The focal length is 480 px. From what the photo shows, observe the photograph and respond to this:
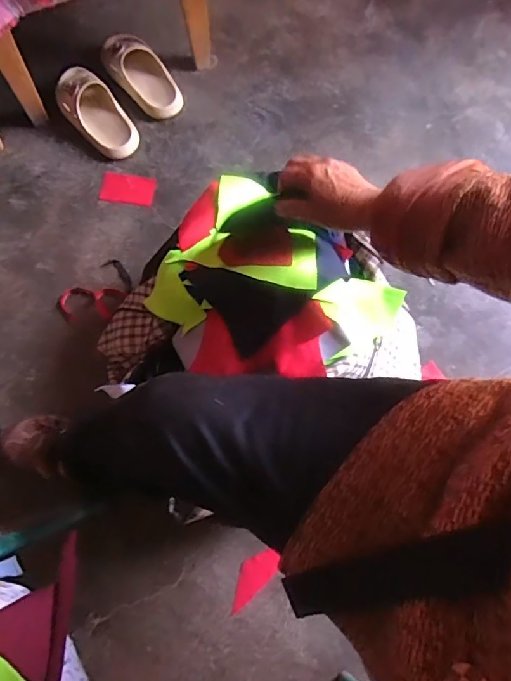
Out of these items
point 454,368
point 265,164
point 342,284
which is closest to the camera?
point 342,284

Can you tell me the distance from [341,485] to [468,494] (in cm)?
9.7

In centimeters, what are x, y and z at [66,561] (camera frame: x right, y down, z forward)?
(-15.1, 17.7, 38.8)

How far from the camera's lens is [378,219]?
1.539 feet

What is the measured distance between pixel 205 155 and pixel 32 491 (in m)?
0.67

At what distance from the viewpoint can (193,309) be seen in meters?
0.63

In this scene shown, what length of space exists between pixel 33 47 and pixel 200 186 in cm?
54.7

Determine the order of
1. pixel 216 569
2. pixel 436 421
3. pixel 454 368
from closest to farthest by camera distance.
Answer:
pixel 436 421
pixel 216 569
pixel 454 368

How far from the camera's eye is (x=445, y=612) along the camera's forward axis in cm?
28.7

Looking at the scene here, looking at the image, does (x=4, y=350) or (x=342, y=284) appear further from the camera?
(x=4, y=350)

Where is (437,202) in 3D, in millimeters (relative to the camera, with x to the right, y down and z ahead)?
(159, -120, 423)

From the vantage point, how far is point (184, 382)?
1.307 ft

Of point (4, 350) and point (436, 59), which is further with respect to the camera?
point (436, 59)

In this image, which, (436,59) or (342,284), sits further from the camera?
(436,59)

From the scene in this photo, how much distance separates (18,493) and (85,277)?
37.6 cm

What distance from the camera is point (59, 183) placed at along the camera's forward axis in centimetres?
92.1

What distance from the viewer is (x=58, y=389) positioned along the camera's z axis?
2.645 feet

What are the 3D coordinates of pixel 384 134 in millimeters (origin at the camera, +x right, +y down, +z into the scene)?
(250, -398, 937)

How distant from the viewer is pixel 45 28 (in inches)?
41.27

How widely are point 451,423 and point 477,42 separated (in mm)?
971

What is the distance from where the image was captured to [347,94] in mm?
965

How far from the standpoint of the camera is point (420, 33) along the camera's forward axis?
100.6 centimetres

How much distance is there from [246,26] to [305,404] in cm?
95.6
